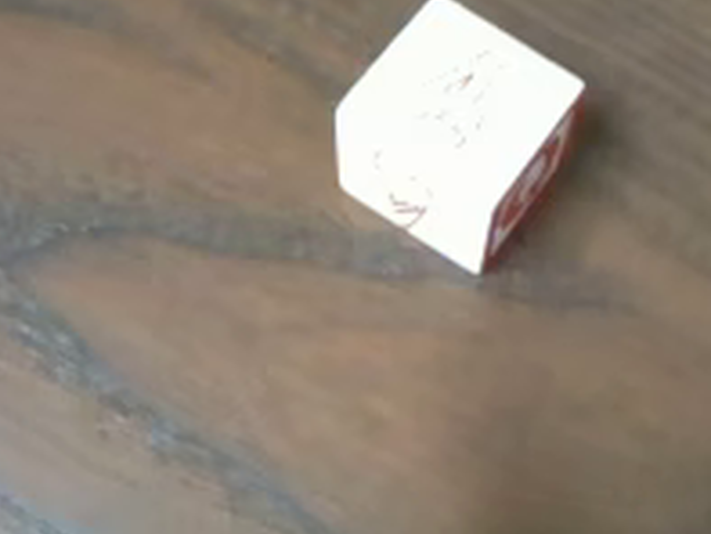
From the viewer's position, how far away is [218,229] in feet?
0.698

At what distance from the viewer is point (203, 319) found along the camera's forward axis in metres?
0.207

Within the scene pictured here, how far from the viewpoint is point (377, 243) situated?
0.693 feet

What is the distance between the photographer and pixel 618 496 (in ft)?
0.632

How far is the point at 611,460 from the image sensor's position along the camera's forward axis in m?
0.195

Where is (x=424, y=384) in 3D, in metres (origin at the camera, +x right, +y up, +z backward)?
(0.012, -0.020, -0.201)

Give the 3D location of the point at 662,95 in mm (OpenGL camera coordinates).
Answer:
(60, 33, -222)

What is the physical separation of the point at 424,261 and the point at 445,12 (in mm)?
44

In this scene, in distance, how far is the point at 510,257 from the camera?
0.209 meters

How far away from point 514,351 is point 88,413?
0.069 meters

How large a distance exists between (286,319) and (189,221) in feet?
0.082

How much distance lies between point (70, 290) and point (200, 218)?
0.079 ft

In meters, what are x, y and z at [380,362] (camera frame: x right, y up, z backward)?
(0.005, -0.016, -0.203)

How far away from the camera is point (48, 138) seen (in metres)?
0.220

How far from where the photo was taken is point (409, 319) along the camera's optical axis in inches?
8.09

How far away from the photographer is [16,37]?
8.99 inches
